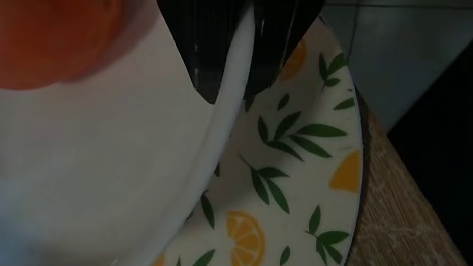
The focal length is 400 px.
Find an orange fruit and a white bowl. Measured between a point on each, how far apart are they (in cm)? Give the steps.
Orange fruit: pixel (248, 252), depth ≈ 13.2 cm
White bowl: pixel (23, 204), depth ≈ 14.7 cm
Difference across the image ≈ 8.2 cm
Depth difference = 14.7 − 13.2 = 1.5 cm
Total distance = √(difference across the image² + depth difference²) = √(8.2² + 1.5²) = 8.3 cm
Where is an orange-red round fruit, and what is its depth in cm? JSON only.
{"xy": [21, 4], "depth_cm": 11.8}
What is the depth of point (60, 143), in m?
0.150
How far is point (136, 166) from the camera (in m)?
0.131
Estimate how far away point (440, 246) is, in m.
0.120
